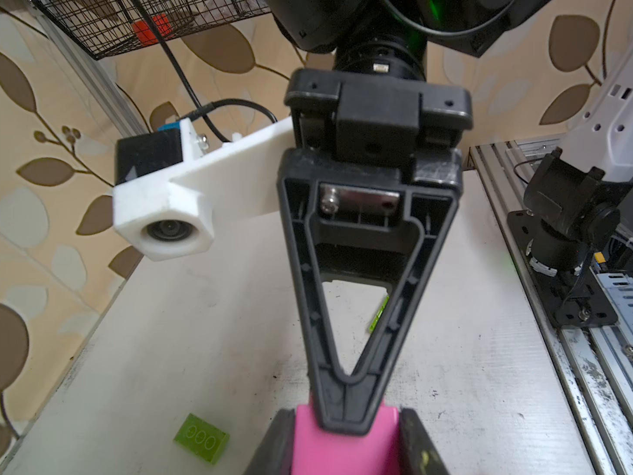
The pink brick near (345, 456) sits 0.013 metres from the gripper's fingertips.
